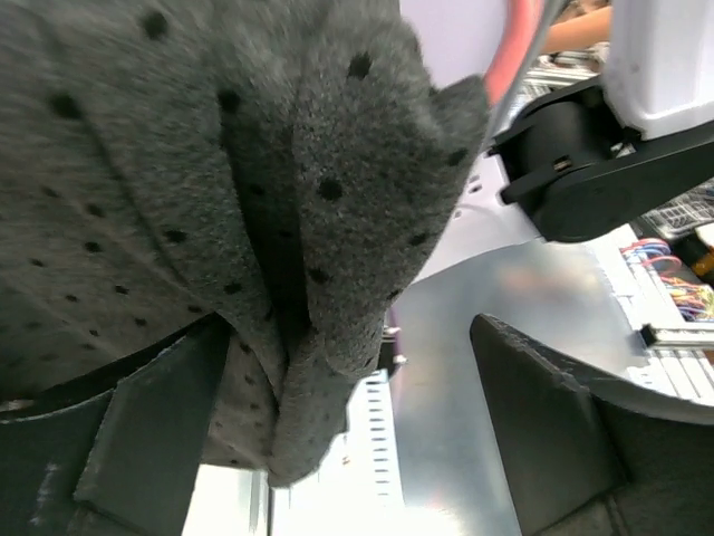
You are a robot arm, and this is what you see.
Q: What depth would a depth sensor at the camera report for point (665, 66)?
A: 8.8 inches
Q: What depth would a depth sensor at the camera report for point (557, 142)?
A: 10.9 inches
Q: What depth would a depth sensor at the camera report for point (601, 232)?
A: 11.6 inches
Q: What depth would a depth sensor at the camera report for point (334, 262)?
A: 3.8 inches
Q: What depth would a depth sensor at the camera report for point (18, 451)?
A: 2.4 inches
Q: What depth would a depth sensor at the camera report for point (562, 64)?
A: 44.3 inches
